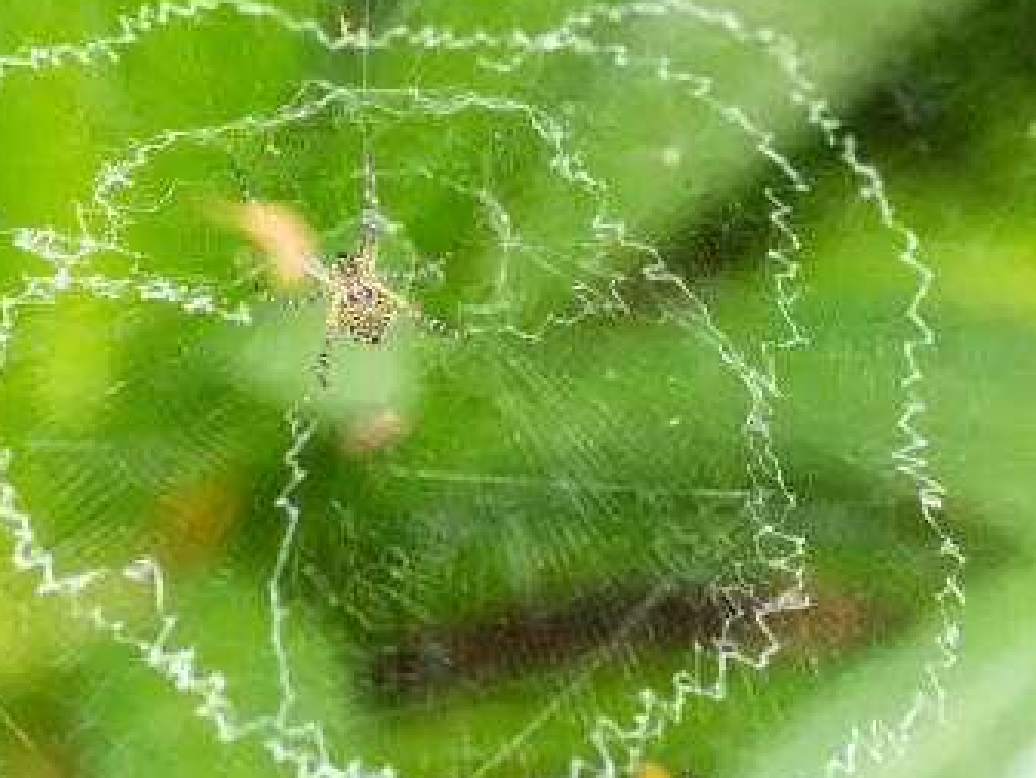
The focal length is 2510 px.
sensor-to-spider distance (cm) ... 17.4
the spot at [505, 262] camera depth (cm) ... 17.3
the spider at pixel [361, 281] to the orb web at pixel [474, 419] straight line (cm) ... 1.2
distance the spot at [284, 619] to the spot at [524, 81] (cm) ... 4.1
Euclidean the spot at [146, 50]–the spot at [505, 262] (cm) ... 2.9
